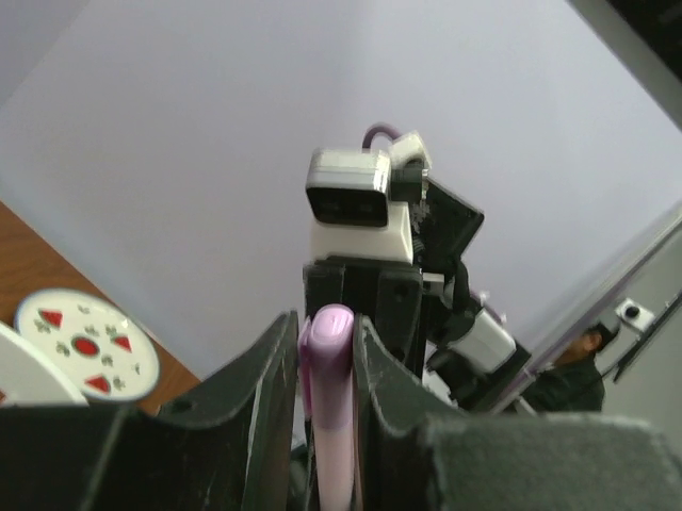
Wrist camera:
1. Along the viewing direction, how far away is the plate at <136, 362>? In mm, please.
629
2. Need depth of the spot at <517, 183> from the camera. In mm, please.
744
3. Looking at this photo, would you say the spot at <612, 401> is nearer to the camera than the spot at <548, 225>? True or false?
false
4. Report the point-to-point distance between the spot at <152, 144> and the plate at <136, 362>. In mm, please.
393
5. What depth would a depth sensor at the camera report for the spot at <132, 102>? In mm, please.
750
